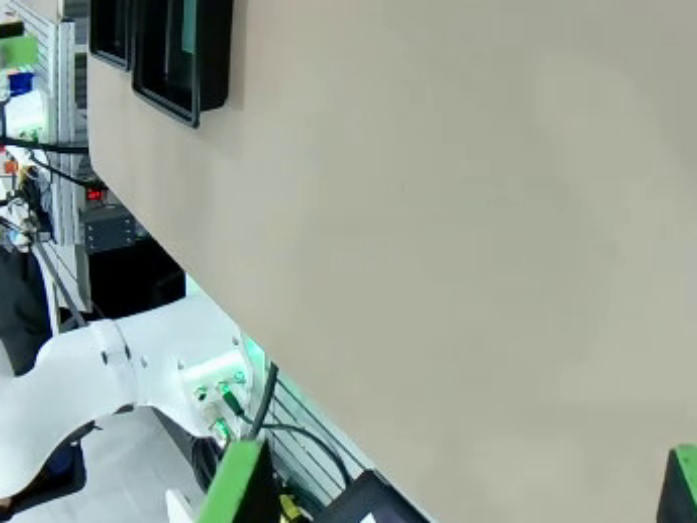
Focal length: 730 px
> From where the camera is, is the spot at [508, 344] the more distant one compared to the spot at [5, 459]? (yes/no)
No
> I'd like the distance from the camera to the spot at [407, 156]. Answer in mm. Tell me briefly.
359 mm, roughly.
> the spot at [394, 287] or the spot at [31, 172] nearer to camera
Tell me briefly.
Going with the spot at [394, 287].
